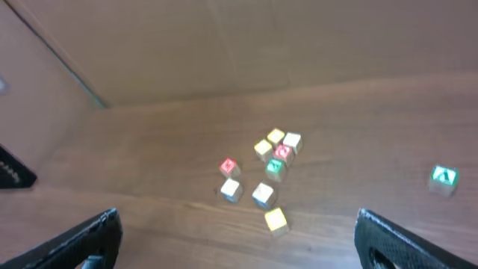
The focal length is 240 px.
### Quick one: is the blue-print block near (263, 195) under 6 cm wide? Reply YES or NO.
YES

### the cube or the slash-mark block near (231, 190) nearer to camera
the cube

